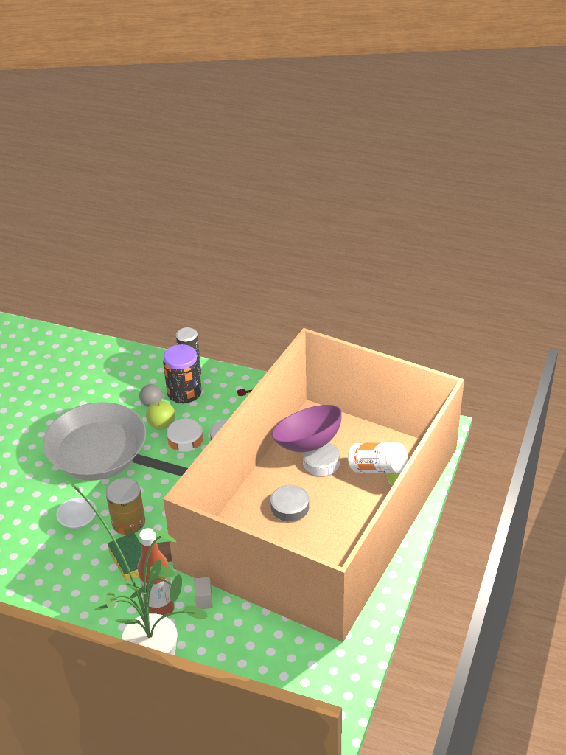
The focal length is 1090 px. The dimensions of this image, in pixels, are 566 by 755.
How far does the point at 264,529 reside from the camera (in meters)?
2.385

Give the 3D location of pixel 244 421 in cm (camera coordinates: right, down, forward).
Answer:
(-8.5, 9.6, 238.8)

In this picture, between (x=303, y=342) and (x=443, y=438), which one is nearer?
(x=443, y=438)

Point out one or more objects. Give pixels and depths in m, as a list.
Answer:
- can [290,503]: 2.393 m

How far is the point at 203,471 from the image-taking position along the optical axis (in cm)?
227.8

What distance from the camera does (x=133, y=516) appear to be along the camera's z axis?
2352 mm

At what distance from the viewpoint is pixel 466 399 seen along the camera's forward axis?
3574 millimetres

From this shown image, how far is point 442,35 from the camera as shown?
5.428 metres

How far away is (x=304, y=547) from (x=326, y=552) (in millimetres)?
48

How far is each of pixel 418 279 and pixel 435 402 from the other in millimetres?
1649

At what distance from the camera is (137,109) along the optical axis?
511.4 centimetres

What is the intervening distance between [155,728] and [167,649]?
0.659 feet

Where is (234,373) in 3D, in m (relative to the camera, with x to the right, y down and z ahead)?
(-0.123, -0.010, 2.776)

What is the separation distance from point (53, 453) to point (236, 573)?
0.604 meters

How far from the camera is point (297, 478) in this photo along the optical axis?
98.25 inches

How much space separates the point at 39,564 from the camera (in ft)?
7.655

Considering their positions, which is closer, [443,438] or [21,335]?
[443,438]

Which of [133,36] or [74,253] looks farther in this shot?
[133,36]
